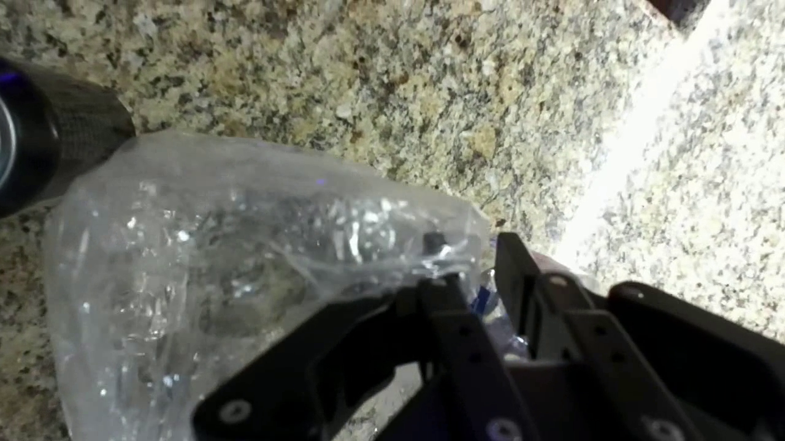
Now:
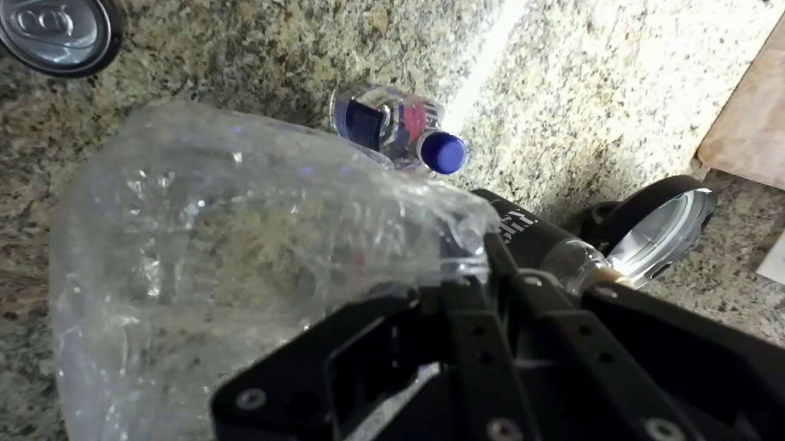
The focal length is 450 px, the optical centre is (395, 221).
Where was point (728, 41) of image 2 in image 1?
out of view
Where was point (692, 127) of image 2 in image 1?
out of view
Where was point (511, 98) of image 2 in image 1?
[675, 251]
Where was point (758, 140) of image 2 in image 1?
out of view
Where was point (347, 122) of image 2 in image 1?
hidden
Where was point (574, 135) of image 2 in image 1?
[772, 305]
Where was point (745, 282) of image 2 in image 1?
out of view
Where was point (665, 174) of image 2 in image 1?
out of view
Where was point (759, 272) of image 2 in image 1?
out of view
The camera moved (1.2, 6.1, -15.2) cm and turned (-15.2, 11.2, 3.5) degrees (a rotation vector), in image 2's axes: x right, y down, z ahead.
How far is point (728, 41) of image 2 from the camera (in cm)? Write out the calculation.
In image 1: out of view, so can't triangulate
Estimated depth ≈ 70.3 cm
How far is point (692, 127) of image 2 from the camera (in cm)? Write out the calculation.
In image 1: out of view, so can't triangulate
Estimated depth ≈ 74.8 cm
